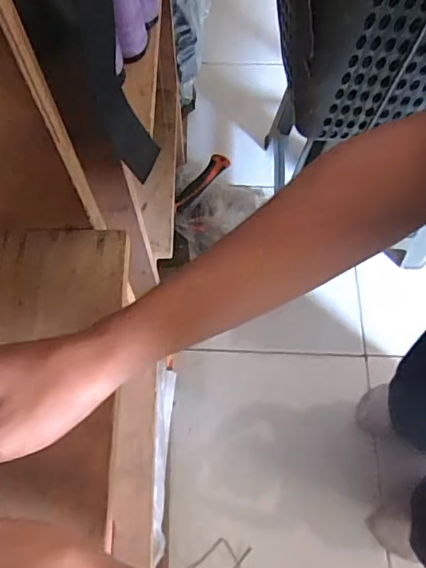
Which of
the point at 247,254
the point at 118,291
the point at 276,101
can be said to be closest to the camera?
the point at 247,254

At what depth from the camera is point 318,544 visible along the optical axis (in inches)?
50.15

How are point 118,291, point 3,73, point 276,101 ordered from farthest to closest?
1. point 276,101
2. point 118,291
3. point 3,73

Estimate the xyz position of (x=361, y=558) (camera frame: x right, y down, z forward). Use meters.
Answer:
(0.305, 0.557, 1.148)

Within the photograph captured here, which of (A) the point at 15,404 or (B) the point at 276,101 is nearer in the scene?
(A) the point at 15,404

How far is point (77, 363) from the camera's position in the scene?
276mm

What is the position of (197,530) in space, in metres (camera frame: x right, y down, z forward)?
(-0.043, 0.608, 1.372)

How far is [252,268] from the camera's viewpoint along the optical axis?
1.008 ft

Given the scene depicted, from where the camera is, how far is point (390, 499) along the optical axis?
0.96 meters

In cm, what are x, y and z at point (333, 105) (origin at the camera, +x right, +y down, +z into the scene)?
(15.2, -23.0, 61.1)

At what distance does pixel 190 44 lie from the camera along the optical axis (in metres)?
0.81

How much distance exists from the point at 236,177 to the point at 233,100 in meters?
0.23

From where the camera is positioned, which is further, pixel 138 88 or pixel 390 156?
pixel 138 88

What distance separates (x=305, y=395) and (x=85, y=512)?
1.12 meters

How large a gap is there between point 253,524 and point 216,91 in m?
1.13

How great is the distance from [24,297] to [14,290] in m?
0.01

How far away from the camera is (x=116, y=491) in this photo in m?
0.64

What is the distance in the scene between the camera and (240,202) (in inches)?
43.74

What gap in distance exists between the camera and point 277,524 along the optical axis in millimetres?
1392

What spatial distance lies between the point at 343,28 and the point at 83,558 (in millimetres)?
510

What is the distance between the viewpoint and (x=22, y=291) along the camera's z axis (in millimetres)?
403

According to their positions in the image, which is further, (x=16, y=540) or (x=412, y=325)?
(x=412, y=325)
